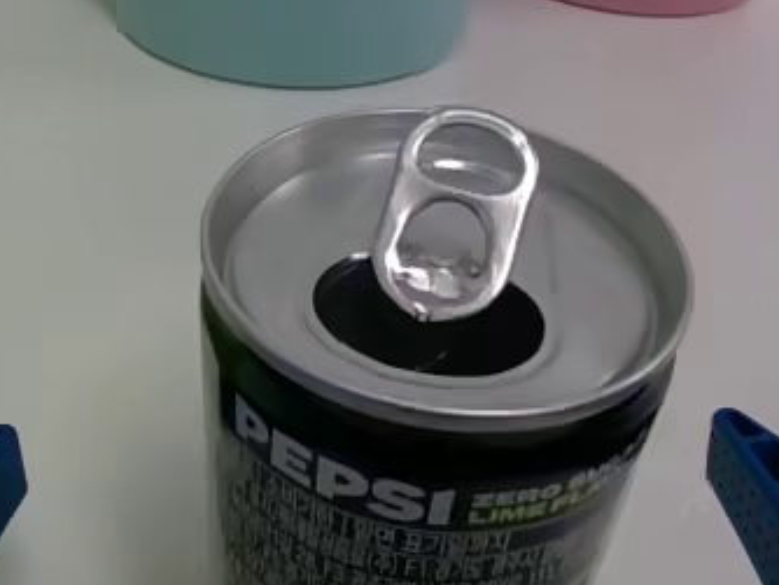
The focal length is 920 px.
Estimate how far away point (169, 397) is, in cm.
20.7
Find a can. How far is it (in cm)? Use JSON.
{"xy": [423, 402], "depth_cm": 8.1}
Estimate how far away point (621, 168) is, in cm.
30.5
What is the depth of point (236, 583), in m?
0.107
